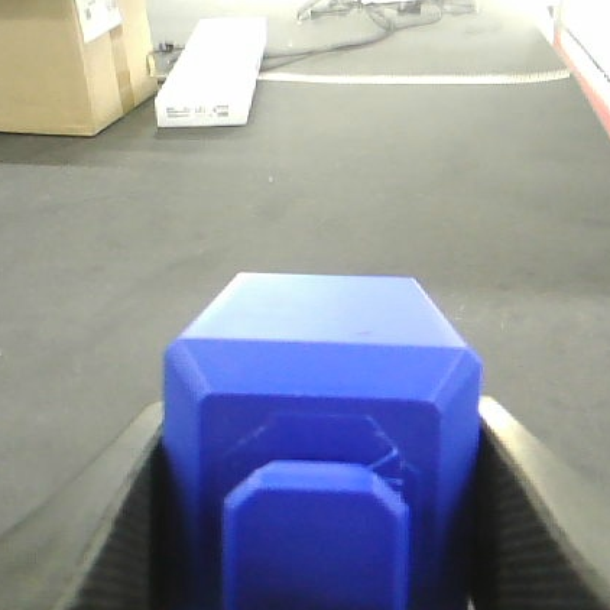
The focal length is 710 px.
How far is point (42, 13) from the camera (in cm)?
98.0
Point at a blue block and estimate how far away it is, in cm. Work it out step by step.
Pixel: (346, 370)
Endpoints: (165, 455), (472, 462)
Apparent span = √((472 − 165)² + (462 − 455)²) = 307 px
True span ≈ 4.4 cm
Depth = focal length × true span ÷ apparent span = 710 × 4.4 ÷ 307 = 10.2 cm
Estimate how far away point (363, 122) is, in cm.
110.5
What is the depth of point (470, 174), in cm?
91.2
